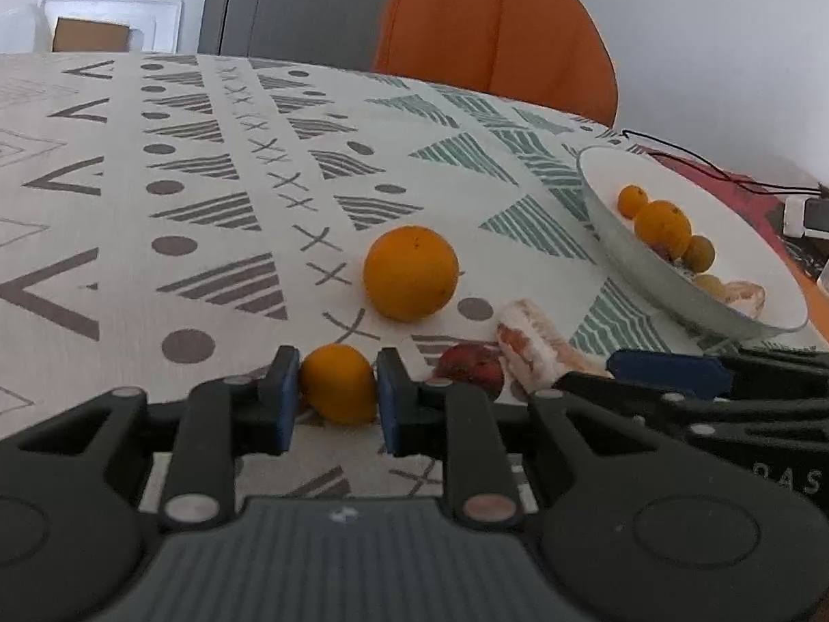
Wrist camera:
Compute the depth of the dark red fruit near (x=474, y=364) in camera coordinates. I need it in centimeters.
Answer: The distance from the camera to the dark red fruit near (x=474, y=364) is 16.8 cm.
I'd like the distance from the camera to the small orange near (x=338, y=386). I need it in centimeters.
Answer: The distance between the lens and the small orange near (x=338, y=386) is 13.8 cm.
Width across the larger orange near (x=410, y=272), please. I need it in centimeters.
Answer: The estimated width of the larger orange near (x=410, y=272) is 3.8 cm.
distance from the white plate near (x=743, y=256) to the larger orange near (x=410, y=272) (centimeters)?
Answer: The distance from the white plate near (x=743, y=256) to the larger orange near (x=410, y=272) is 31.3 cm.
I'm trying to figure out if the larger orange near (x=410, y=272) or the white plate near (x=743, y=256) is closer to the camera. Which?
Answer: Comparing the larger orange near (x=410, y=272) with the white plate near (x=743, y=256), the nearer to the camera is the larger orange.
